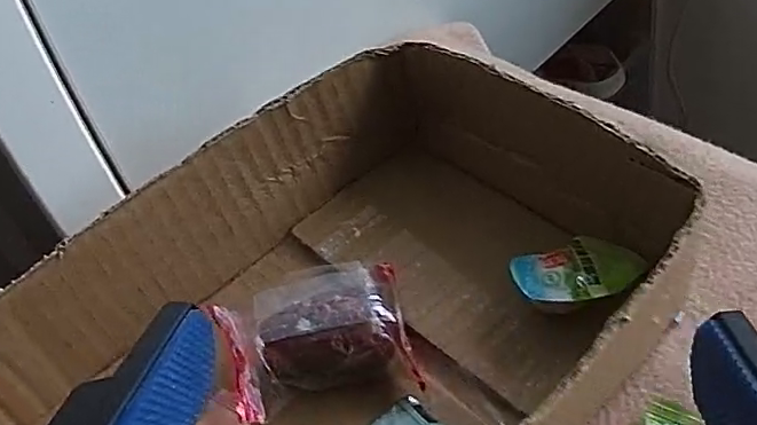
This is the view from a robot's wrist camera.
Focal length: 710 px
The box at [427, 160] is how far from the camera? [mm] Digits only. 333
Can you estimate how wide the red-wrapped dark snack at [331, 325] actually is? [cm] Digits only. 5.1
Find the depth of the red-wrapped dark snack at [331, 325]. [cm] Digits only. 23.3
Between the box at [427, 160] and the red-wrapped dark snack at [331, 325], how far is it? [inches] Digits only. 4.6
